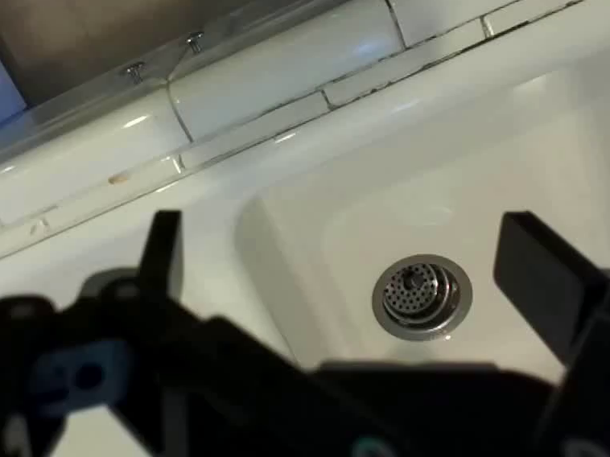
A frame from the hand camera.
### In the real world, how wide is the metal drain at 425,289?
11.3 cm

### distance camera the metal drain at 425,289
68.0 cm

